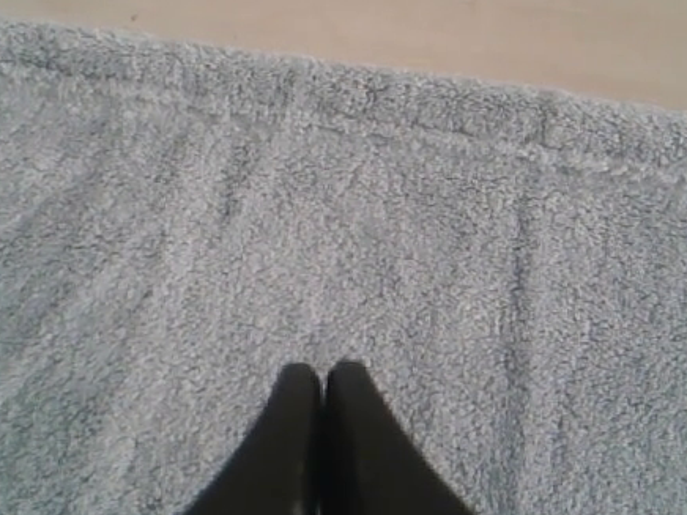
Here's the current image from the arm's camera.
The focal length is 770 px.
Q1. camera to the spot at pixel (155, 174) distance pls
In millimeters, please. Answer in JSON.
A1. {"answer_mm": 214}

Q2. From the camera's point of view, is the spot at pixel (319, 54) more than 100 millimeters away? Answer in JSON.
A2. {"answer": true}

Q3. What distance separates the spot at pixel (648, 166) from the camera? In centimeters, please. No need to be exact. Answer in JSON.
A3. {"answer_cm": 22}

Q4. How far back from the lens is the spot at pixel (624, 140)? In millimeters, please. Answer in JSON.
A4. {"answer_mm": 218}

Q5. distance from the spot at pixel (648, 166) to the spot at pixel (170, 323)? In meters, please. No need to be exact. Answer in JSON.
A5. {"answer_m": 0.14}

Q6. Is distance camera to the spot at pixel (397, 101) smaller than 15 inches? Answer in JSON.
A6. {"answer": true}

